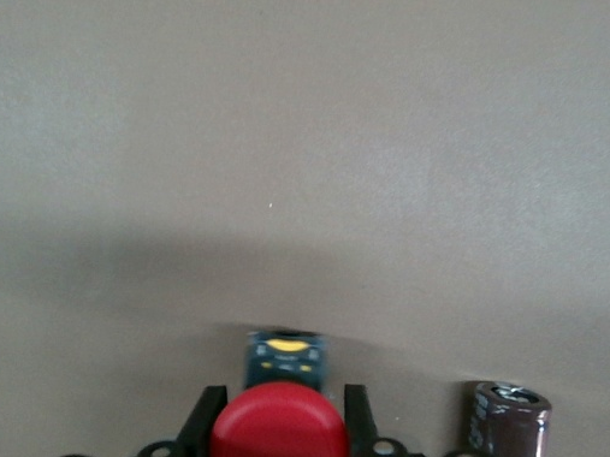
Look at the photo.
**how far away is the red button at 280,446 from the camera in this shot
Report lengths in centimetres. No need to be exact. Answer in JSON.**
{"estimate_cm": 13}

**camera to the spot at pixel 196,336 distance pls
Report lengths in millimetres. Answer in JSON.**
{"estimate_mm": 205}

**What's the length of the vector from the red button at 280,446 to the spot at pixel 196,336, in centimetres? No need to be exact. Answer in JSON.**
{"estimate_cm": 9}

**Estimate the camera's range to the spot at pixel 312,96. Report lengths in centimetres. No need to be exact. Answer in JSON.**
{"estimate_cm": 20}

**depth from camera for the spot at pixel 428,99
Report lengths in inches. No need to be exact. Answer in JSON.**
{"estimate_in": 8}

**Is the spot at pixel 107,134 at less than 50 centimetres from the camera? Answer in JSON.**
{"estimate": true}

